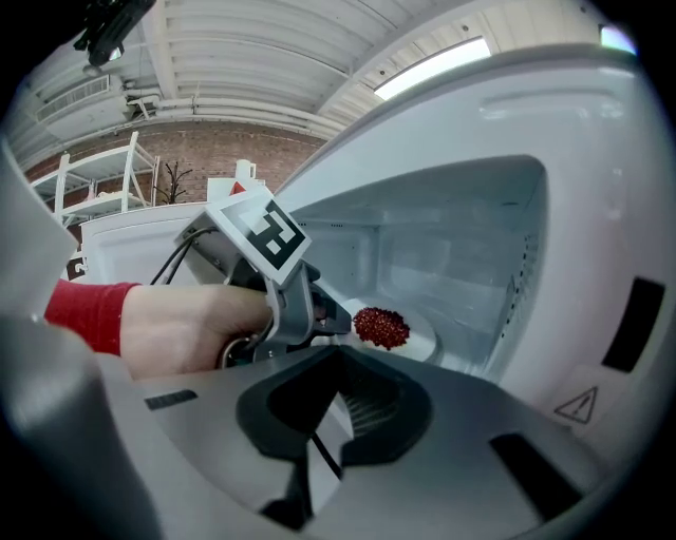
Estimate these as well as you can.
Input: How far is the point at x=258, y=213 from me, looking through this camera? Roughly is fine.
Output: Somewhere near 96 mm.
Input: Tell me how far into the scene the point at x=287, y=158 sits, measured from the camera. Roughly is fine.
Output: About 1787 mm from the camera.
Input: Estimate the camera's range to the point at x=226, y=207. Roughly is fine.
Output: I'd estimate 78 mm.
